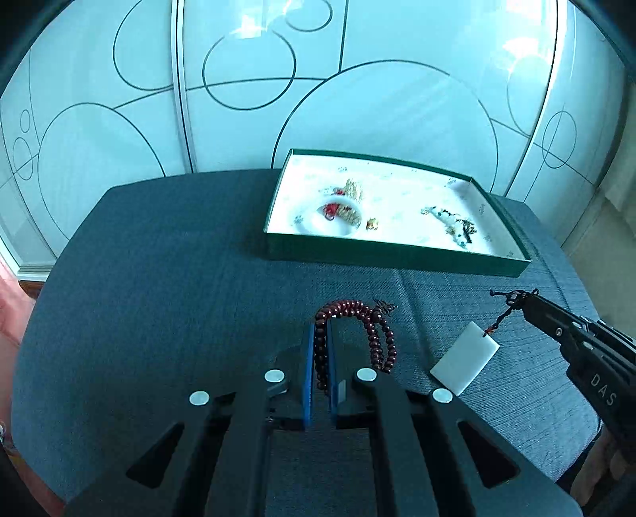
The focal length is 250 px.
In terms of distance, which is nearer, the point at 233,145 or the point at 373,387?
the point at 373,387

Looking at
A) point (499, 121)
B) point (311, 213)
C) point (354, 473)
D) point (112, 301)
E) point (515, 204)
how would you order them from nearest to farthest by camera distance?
point (354, 473) → point (112, 301) → point (311, 213) → point (499, 121) → point (515, 204)

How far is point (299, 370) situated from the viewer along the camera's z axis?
0.275 ft

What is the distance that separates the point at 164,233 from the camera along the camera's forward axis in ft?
0.836

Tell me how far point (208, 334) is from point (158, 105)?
39.5 cm

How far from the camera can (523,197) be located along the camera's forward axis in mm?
475

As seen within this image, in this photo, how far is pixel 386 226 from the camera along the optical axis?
288 millimetres

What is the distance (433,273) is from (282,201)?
0.199m

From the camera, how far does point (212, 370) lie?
161 mm

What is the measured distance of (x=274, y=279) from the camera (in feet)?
0.731

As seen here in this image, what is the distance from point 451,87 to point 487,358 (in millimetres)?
423

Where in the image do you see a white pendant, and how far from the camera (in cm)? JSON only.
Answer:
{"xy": [464, 360], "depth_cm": 14.8}

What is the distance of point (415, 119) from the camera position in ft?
1.139

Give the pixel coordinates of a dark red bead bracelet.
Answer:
[359, 330]

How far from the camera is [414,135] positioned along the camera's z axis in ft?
1.215

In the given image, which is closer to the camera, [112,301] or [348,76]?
[112,301]

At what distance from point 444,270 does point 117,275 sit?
0.370 m

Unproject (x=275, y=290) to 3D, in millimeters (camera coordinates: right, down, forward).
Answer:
(-41, 21, 215)

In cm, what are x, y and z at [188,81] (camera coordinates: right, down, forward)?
(-21.2, -29.8, 26.0)
